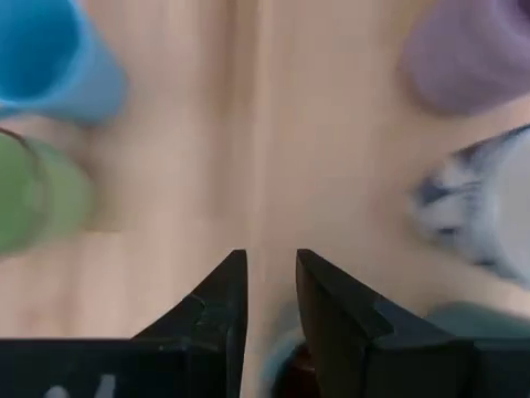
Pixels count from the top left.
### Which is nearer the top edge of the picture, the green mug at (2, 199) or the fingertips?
The green mug at (2, 199) is closer to the top edge than the fingertips.

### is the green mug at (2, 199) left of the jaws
yes

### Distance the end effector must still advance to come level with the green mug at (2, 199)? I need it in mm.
Around 154 mm forward.

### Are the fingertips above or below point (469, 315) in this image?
In the image, the fingertips are above point (469, 315).

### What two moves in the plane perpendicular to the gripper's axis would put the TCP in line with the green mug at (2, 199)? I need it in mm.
Move the gripper 189 mm left and 36 mm down.

